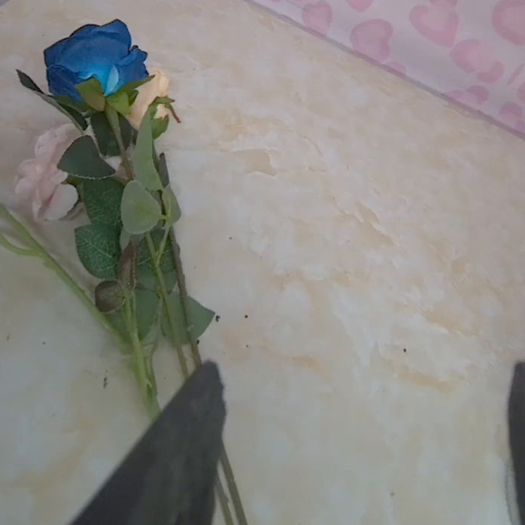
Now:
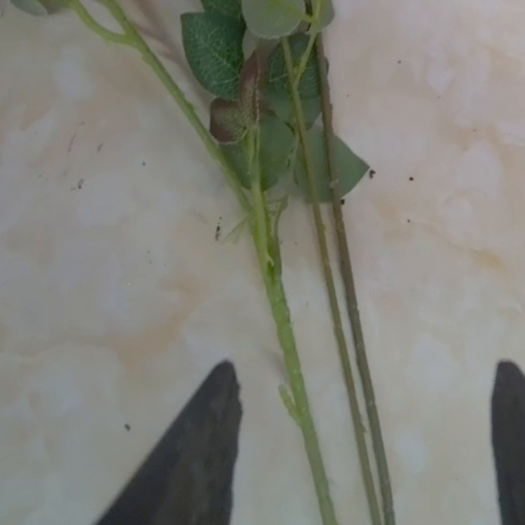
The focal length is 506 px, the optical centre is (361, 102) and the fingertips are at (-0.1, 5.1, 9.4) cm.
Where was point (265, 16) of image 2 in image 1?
[135, 220]
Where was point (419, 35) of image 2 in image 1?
[242, 218]
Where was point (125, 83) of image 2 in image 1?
[25, 287]
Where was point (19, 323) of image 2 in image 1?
out of view
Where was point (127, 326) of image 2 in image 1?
[36, 466]
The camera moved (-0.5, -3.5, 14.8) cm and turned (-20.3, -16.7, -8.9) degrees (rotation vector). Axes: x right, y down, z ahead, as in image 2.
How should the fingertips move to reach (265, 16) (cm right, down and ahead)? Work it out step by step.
Same point in image 1: (135, 220)
Lens distortion: small, but non-square pixels can throw off triangulation
Depth: about 20.4 cm
Right of the camera: about -3.9 cm
Down from the camera: about -3.2 cm
Offset = (right, down, depth) - fingertips = (-3.9, -3.2, 20.4) - (-0.1, 5.1, 9.4) = (-3.8, -8.3, 11.0) cm
Would the fingertips close on that exact spot? no
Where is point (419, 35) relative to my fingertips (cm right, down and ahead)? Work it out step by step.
Same point in image 1: (242, 218)
Lens distortion: small, but non-square pixels can throw off triangulation
Depth: about 28.4 cm
Right of the camera: about 3.2 cm
Down from the camera: about -3.5 cm
Offset = (right, down, depth) - fingertips = (3.2, -3.5, 28.4) - (-0.1, 5.1, 9.4) = (3.3, -8.6, 19.0) cm
Would the fingertips close on that exact spot? no
